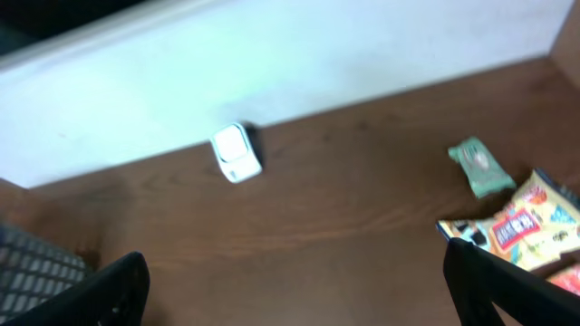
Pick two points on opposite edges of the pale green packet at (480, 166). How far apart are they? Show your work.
Physical size ≈ 11.5 cm
Opposite edges: (463, 141), (496, 191)
Size in pixels = sqrt((496 - 463)^2 + (191 - 141)^2) = 60 px
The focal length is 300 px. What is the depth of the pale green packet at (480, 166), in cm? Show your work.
Distance from the camera = focal length * physical size / size in pixels = 300 * 11.5 / 60 = 57.5 cm
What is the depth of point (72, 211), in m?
0.880
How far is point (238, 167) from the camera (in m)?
0.703
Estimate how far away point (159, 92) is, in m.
0.702
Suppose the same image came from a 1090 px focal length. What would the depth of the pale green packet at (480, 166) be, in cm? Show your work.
Distance from the camera = focal length * physical size / size in pixels = 1090 * 11.5 / 60 = 208.9 cm
